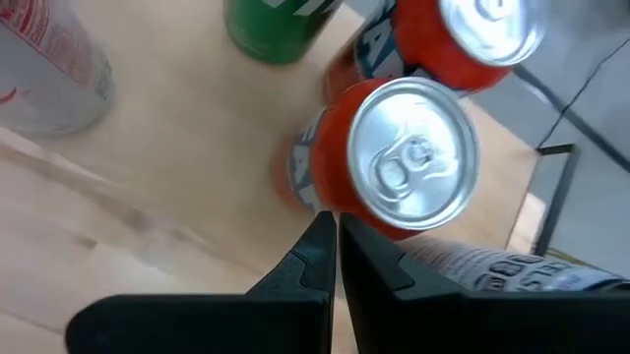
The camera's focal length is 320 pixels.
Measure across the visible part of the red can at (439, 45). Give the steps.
True size: about 9.7 cm
Edge pixels: (344, 50), (539, 40)
Size in pixels = sqrt((539 - 344)^2 + (50 - 40)^2) = 195 px
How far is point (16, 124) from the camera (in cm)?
14.8
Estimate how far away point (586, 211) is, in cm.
168.9
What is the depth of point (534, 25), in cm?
13.5
